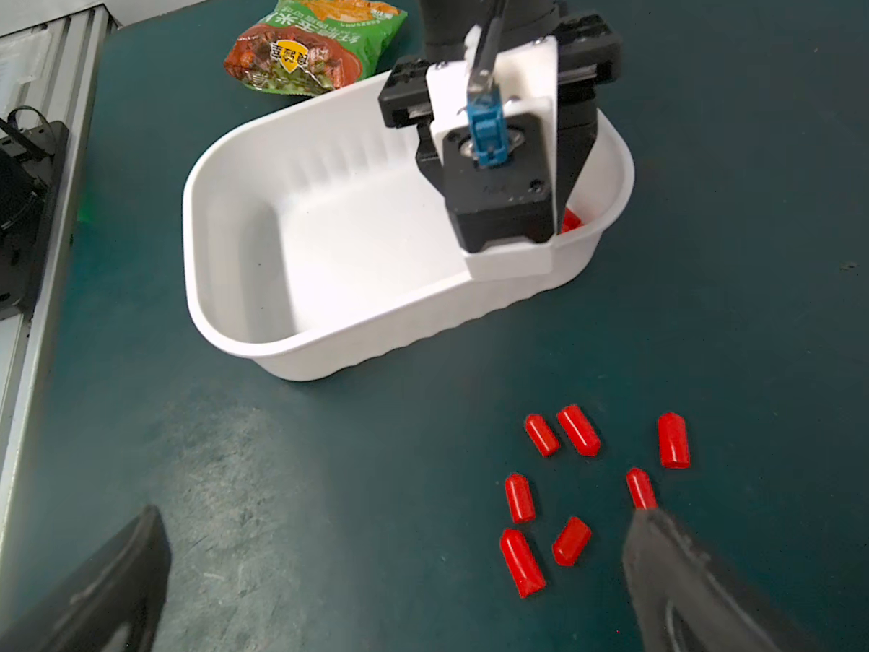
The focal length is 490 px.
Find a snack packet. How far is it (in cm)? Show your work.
Position in the image: (312, 48)
Endpoints: (241, 35), (380, 54)
Apparent span = sqrt((380 - 241)**2 + (54 - 35)**2) = 140 px
True span ~ 11.7 cm
Depth = focal length * true span / apparent span = 490 * 11.7 / 140 = 41.0 cm
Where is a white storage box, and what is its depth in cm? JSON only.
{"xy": [327, 274], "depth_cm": 33.9}
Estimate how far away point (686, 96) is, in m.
0.385
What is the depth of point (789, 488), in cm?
23.3
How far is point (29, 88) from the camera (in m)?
0.531
